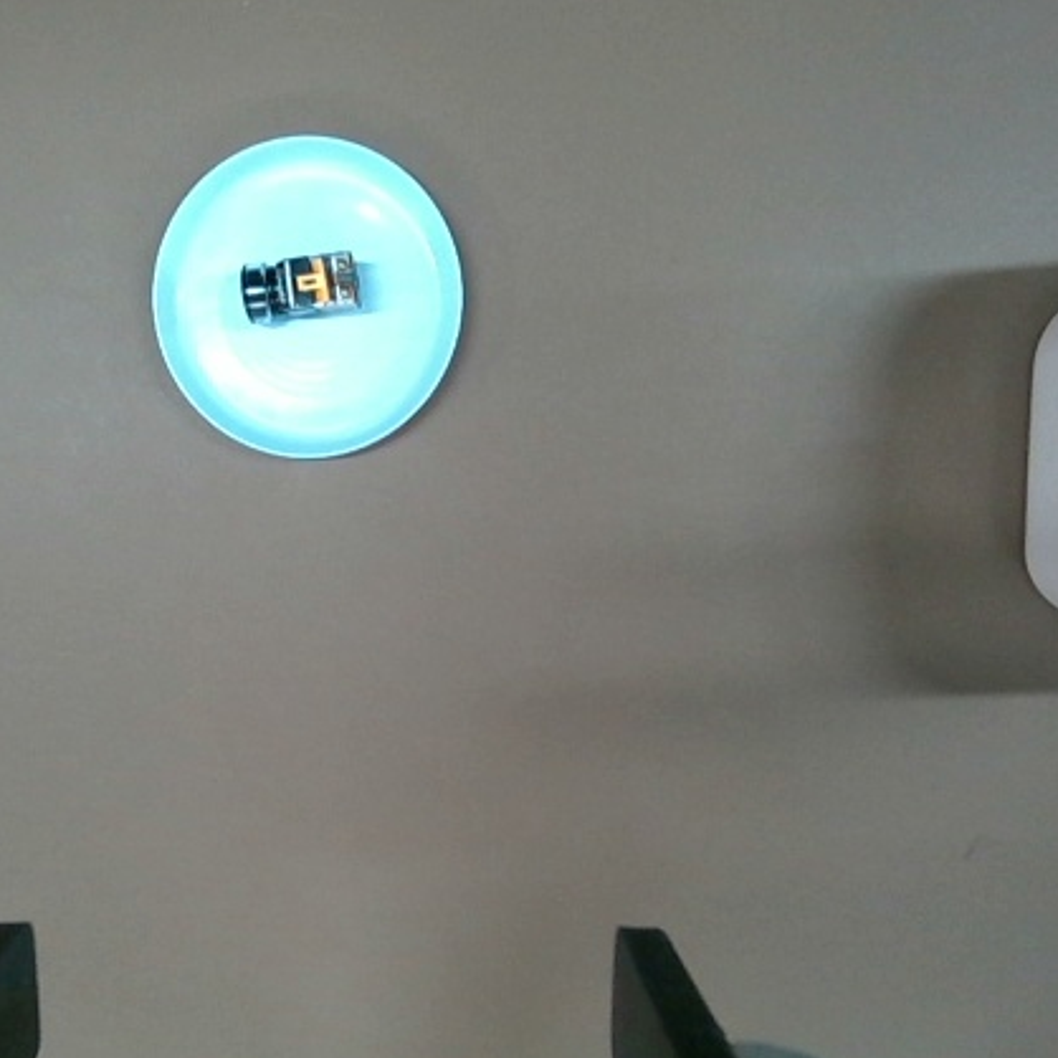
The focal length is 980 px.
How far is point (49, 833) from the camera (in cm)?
66.7
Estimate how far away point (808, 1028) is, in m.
0.660
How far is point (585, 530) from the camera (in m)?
0.614
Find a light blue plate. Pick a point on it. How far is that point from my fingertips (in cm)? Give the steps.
Where the fingertips would meet: pixel (326, 981), depth: about 16.4 cm
Light blue plate: pixel (315, 385), depth: about 60.3 cm
Ahead = object depth - fingertip depth = 60.3 - 16.4 = 43.9 cm
Right of the fingertips: about -3.4 cm
Down from the fingertips: about -20.0 cm
Straight-line distance = sqrt(ahead^2 + right^2 + down^2) = sqrt(43.9^2 + (-3.4)^2 + (-20.0)^2) = 48.4 cm
